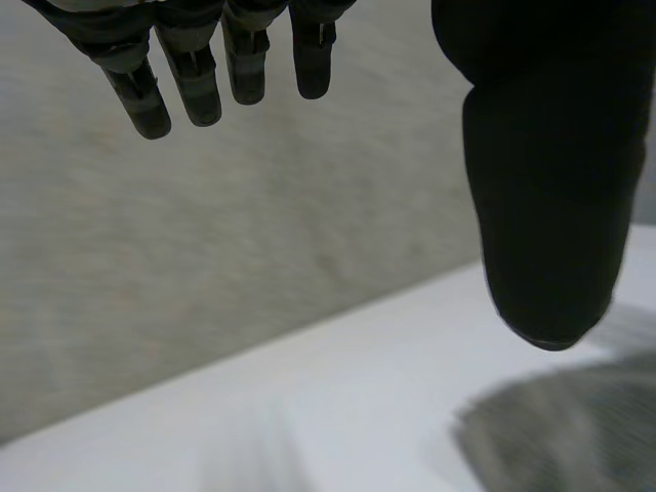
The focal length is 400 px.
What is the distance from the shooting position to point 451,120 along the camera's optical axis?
0.77 metres

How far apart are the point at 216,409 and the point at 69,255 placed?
0.32 meters

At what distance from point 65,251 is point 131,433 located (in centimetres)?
28.1

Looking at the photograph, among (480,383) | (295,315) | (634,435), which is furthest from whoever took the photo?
(295,315)

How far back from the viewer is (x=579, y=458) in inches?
11.67

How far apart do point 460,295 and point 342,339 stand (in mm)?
222

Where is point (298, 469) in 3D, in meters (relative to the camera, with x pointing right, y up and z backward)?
(-0.030, -0.218, -0.394)

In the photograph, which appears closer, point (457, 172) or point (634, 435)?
point (634, 435)

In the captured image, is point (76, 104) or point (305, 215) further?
point (305, 215)

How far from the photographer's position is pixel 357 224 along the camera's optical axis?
74.0 cm

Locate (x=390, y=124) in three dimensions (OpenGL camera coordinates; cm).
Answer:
(11.1, 22.7, -73.1)

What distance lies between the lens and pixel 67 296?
60.3cm

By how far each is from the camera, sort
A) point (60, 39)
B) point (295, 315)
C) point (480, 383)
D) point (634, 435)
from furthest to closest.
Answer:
point (295, 315), point (60, 39), point (480, 383), point (634, 435)

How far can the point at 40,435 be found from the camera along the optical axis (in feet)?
1.97

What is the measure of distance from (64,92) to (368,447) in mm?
611

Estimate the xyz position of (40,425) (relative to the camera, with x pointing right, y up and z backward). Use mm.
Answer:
(-447, -274, -617)

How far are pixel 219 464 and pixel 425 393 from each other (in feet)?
0.79

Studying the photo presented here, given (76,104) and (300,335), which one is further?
(300,335)

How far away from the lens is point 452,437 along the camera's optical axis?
1.239 feet

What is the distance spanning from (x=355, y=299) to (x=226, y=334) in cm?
24.2

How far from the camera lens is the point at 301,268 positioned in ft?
2.35

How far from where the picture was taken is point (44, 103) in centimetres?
55.7

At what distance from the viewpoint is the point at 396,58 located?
0.72m
